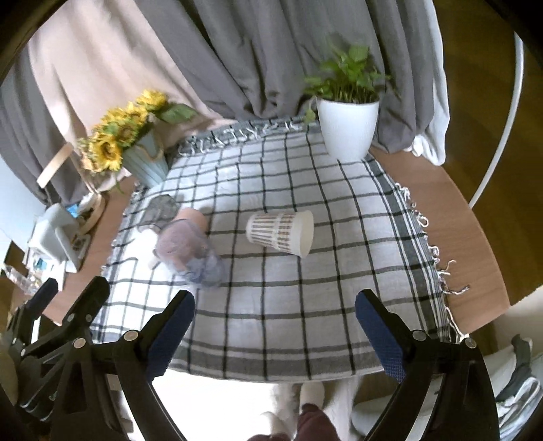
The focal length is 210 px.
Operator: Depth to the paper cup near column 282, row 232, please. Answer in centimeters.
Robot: 29.4
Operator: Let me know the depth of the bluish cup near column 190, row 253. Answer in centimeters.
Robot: 24.9
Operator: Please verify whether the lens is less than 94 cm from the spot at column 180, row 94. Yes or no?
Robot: Yes
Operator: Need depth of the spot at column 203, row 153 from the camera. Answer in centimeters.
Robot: 57.9
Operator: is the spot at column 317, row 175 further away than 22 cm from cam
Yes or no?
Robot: Yes
